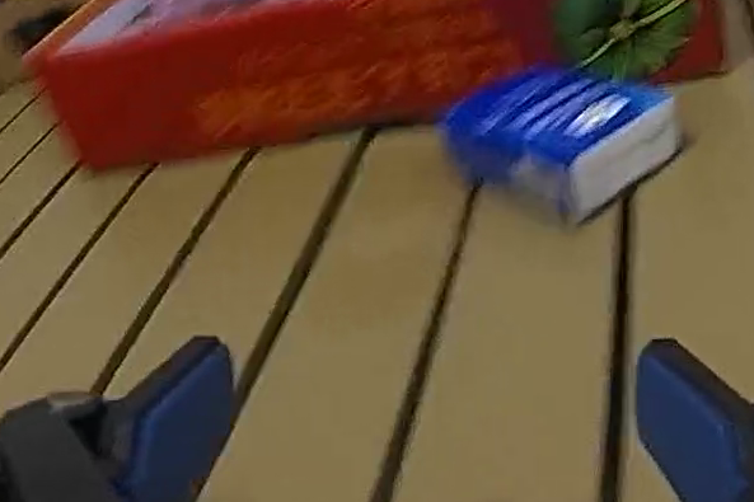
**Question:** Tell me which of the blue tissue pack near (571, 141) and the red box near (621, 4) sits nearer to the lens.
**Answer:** The blue tissue pack.

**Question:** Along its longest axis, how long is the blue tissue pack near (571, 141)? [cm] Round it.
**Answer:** Approximately 8 cm.

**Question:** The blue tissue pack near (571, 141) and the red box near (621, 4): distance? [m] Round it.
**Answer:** Approximately 0.08 m.

